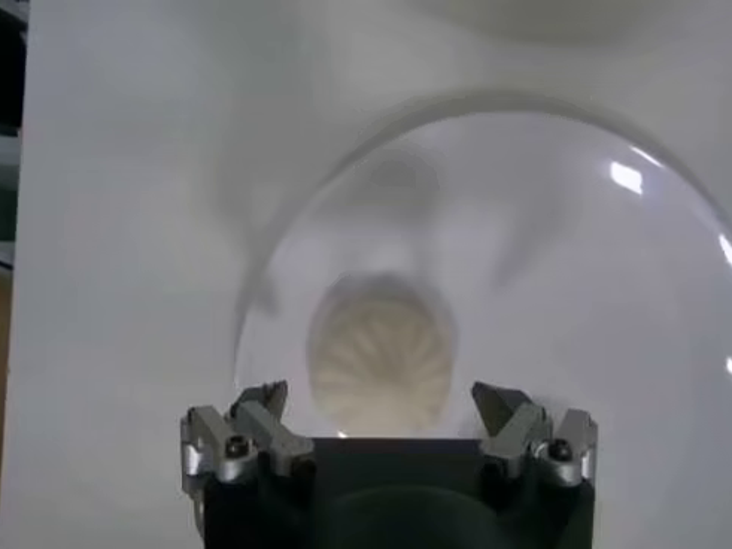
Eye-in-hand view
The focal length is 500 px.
the pleated cream-white dough bun range from camera (cm) = 28.5
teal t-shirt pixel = Not visible.
